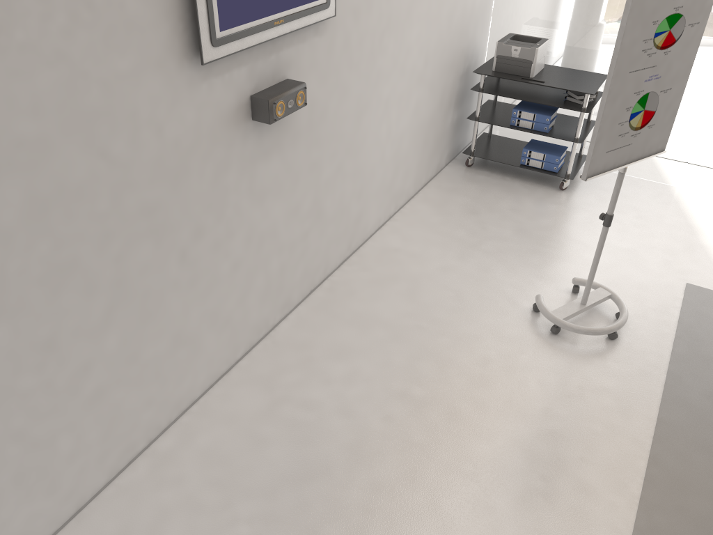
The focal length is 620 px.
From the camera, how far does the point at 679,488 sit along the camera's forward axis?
282 centimetres

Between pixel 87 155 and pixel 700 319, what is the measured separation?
3.58 m

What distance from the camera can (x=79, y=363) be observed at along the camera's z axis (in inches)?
95.0

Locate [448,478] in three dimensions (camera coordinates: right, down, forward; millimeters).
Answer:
(422, 970, 2843)

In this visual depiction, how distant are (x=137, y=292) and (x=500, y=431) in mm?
1848

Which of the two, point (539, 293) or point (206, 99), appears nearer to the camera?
point (206, 99)

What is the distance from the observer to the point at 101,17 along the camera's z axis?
2036 millimetres

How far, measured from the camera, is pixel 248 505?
2.70 m

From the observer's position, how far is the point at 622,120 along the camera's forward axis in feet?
9.88

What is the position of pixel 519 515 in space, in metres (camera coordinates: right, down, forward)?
(0.71, 1.08, 2.69)

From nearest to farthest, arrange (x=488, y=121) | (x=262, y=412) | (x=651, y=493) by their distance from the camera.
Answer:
(x=651, y=493), (x=262, y=412), (x=488, y=121)

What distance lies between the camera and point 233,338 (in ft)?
10.9

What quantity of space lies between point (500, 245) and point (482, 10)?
2.14 metres

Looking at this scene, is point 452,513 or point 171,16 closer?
point 171,16

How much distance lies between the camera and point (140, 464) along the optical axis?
286 cm

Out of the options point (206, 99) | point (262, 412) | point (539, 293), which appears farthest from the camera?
point (539, 293)

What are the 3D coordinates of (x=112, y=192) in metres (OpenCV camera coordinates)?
(-0.91, -0.28, 2.30)

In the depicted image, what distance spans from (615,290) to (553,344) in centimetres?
78

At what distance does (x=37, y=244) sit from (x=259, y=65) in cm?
129

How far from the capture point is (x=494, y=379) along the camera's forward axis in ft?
11.1

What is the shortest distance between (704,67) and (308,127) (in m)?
3.39

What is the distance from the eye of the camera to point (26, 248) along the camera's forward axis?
2048 mm

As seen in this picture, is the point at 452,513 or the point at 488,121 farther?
the point at 488,121
